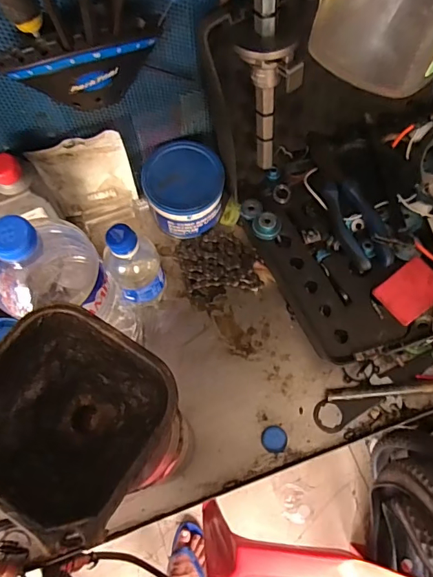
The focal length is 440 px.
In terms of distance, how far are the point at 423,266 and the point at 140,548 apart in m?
1.114

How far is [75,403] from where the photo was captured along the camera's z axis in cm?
25.9

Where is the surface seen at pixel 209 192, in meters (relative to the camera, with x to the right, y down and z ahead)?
(-0.009, -0.123, 0.565)

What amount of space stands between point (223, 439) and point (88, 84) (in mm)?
421

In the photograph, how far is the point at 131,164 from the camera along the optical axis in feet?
1.917

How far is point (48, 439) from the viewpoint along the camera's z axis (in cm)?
24.6

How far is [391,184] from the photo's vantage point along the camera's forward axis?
1.902 ft

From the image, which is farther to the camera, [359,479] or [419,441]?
[359,479]

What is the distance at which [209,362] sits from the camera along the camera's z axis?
1.895ft

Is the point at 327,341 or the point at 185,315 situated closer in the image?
the point at 327,341

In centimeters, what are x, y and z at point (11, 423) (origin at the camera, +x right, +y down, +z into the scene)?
(-10.8, 7.2, 23.4)

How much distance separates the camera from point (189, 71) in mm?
491

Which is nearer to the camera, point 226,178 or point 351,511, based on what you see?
point 226,178

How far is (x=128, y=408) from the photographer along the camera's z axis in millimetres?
247

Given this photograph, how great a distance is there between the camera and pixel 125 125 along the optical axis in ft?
1.758

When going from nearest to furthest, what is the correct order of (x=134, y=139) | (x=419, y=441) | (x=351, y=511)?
(x=134, y=139) → (x=419, y=441) → (x=351, y=511)

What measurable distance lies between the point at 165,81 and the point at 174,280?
9.89 inches

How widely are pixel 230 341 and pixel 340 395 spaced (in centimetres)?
15.2

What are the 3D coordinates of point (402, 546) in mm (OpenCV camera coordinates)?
(481, 669, 1147)

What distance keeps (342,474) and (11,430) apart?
4.110ft

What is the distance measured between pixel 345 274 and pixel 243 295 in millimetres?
136

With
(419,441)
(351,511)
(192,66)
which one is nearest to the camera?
(192,66)

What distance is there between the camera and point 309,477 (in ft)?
4.232
